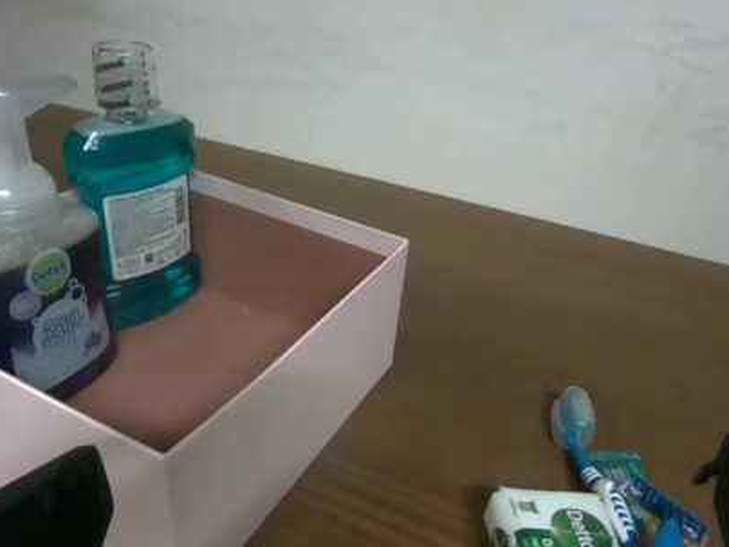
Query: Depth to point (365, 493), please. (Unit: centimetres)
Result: 29.4 cm
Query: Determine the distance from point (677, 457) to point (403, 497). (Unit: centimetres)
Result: 16.7 cm
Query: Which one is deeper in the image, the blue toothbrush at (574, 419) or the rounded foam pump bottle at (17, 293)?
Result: The blue toothbrush
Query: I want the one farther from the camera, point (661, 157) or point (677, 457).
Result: Point (661, 157)
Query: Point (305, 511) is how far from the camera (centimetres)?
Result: 28.3 cm
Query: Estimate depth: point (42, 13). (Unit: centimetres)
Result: 72.8 cm
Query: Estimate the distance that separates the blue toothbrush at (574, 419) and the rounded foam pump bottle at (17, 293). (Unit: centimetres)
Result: 29.1 cm
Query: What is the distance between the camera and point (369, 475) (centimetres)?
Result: 30.4 cm
